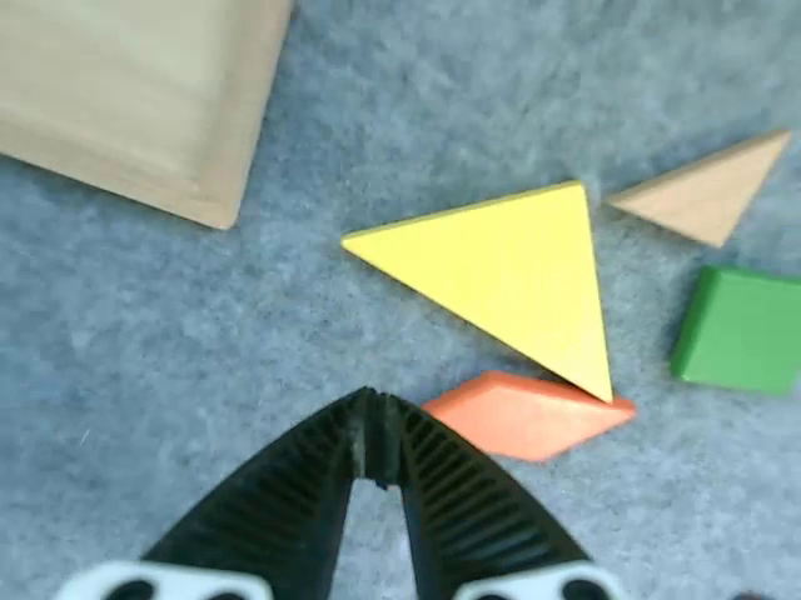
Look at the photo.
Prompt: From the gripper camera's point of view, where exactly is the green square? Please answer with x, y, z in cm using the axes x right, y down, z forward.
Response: (9.4, 0.9, 16.4)

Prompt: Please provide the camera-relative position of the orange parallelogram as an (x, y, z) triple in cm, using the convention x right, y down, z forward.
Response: (3.4, 3.6, 17.6)

